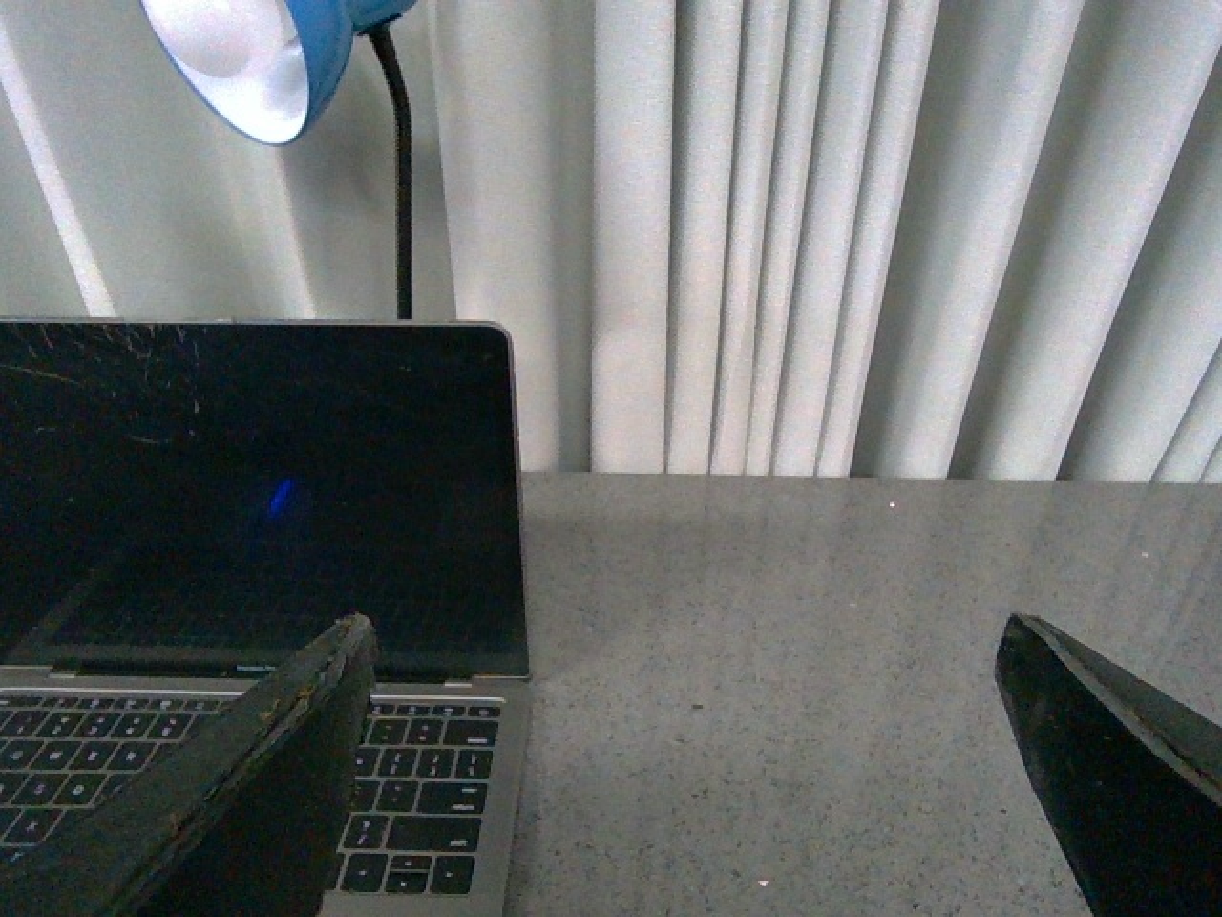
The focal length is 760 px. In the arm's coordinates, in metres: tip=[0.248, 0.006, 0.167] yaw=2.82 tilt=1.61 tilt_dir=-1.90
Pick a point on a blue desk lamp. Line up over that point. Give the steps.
Blue desk lamp: at (258, 60)
Spot straight below the gripper: below the image
Offset right in the image ≈ -0.174 m
Offset up in the image ≈ 0.329 m
Image right, in the arm's axes = (cos(yaw), sin(yaw)) = (cos(2.82), sin(2.82)) = (-0.949, 0.316)
Image up, in the arm's axes = (-sin(yaw), cos(yaw)) = (-0.316, -0.949)
Move = offset right × image right + offset up × image up = -0.174 × (-0.949, 0.316) + 0.329 × (-0.316, -0.949) = (0.061, -0.367) m
Goal = tip + move = (0.248, 0.006) + (0.061, -0.367) = (0.309, -0.361) m
Length of the move = √(0.061² + (-0.367)²) = 0.372 m
Already lined up (within 0.02 m)? 0.372 ≥ 0.02, so no
